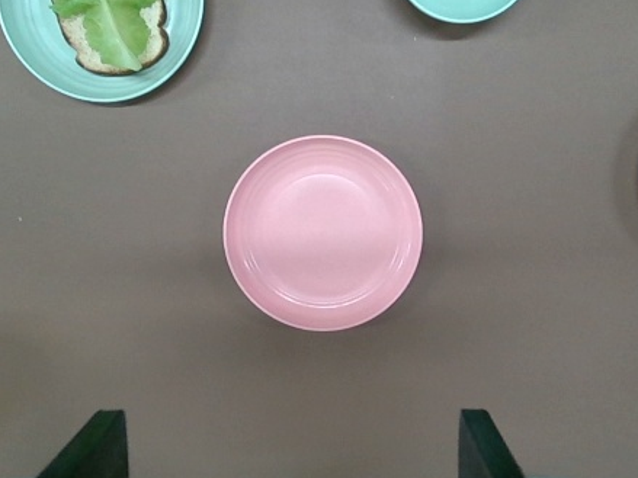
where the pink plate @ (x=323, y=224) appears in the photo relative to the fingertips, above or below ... above
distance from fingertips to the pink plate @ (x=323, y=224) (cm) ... 41.8
